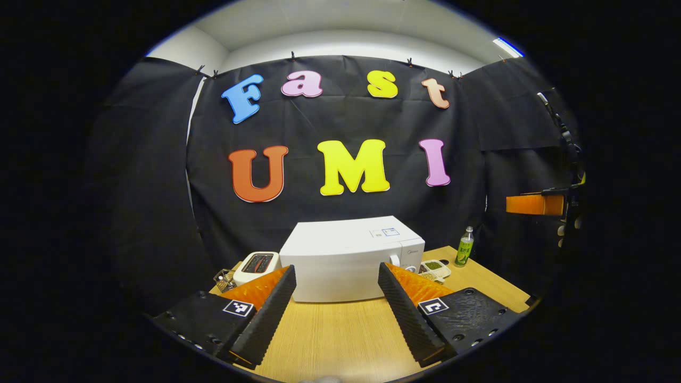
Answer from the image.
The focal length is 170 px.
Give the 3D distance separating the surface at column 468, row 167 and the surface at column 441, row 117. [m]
0.38
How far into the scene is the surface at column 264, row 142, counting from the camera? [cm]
73
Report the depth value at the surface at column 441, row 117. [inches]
30
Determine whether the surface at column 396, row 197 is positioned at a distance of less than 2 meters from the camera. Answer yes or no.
Yes
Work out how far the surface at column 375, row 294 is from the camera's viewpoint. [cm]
44
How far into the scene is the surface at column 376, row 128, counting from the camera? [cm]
80
